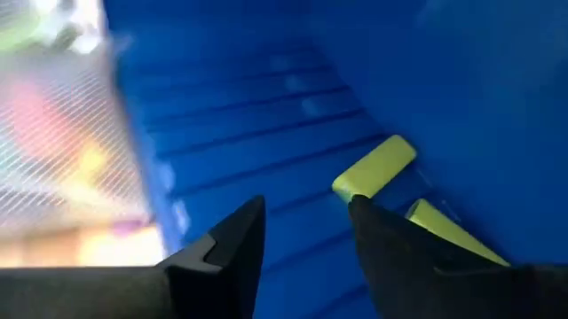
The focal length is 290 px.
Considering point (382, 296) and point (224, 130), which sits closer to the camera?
point (382, 296)

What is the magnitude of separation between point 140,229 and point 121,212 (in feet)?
0.056

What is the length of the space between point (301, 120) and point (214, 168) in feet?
0.277

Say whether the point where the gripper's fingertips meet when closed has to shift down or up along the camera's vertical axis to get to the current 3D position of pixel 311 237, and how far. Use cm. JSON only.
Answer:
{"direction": "down", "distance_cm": 3.0}

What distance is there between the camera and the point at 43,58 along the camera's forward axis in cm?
17.8

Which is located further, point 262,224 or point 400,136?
point 400,136

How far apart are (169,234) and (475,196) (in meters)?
0.209

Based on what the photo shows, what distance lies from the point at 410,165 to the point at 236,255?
20.4cm

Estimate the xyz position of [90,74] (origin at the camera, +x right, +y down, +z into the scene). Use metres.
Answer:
(-0.128, -0.057, 0.188)

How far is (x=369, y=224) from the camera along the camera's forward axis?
86mm

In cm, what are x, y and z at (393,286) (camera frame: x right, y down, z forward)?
(2.8, 3.3, 7.3)

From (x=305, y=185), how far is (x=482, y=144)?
124 millimetres

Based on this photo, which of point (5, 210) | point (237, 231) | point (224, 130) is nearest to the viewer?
point (237, 231)

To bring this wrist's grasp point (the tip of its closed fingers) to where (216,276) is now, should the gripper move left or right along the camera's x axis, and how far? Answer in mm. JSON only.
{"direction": "left", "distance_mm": 22}

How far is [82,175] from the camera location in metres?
0.162

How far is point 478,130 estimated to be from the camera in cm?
19.4

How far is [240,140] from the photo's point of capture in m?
0.213

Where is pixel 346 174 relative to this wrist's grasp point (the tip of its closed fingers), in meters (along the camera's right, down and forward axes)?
(0.035, -0.008, 0.097)

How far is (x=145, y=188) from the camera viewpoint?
17.9cm

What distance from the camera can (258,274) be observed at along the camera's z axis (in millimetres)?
89

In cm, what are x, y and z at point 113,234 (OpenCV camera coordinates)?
(-10.7, 4.7, 17.8)

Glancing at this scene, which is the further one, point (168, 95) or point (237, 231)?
point (168, 95)

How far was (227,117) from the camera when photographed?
223 mm

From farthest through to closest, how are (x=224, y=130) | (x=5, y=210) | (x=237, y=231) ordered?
1. (x=224, y=130)
2. (x=5, y=210)
3. (x=237, y=231)

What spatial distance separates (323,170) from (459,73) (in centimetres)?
11.5

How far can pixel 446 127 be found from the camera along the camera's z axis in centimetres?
21.1

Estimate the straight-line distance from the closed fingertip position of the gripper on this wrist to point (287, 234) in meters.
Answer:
0.074
